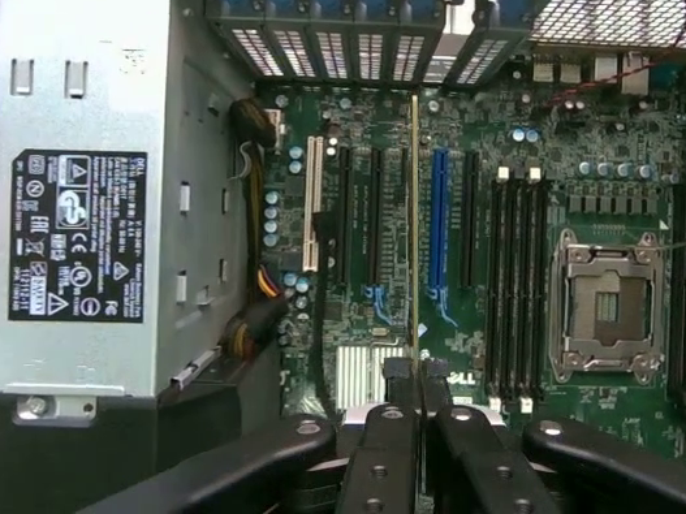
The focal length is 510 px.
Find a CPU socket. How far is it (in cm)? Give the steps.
Position in the image: (605, 289)
Edges: (605, 370), (607, 246)
Apparent size = √((607 - 605)² + (370 - 246)²) = 124 px
Physical size ≈ 8.3 cm
Depth = focal length × physical size / apparent size = 510 × 8.3 / 124 = 34.1 cm
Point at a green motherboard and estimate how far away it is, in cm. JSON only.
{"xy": [551, 215], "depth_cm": 34.5}
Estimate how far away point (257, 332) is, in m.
0.272
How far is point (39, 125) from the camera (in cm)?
19.1
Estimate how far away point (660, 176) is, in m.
0.347
